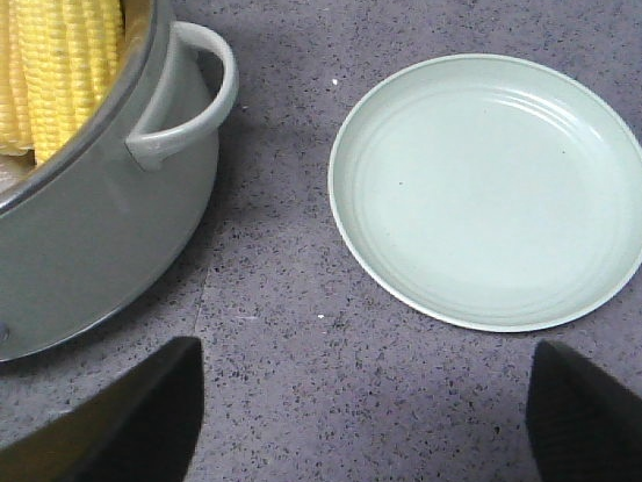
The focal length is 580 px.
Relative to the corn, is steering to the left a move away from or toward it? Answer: toward
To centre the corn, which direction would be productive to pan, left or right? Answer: left
